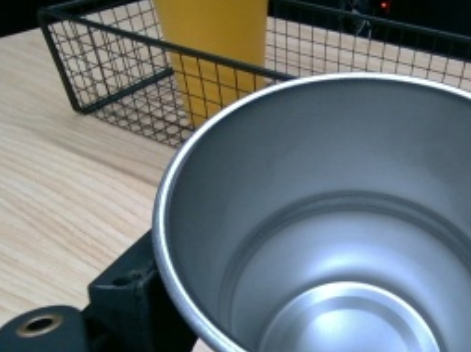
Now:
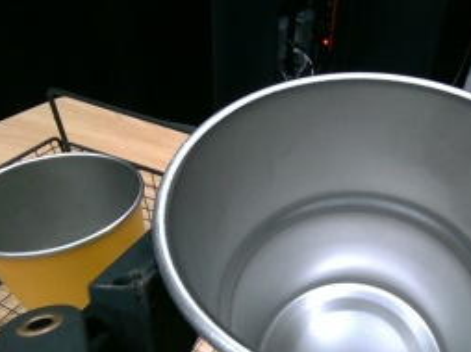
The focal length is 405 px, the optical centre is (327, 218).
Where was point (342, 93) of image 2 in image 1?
moved
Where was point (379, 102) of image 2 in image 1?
moved
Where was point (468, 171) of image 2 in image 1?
moved
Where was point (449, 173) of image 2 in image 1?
moved
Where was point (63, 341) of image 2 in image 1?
on the gripper
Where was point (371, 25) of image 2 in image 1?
out of view
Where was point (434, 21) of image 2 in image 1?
out of view
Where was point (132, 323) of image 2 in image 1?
on the gripper
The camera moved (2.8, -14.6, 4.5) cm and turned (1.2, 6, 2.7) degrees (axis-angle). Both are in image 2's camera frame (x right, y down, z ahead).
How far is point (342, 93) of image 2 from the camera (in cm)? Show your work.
In image 1: it moved, so can't triangulate
Estimated depth ≈ 9.3 cm
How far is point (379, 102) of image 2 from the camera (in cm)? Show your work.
In image 1: it moved, so can't triangulate
Estimated depth ≈ 9.5 cm
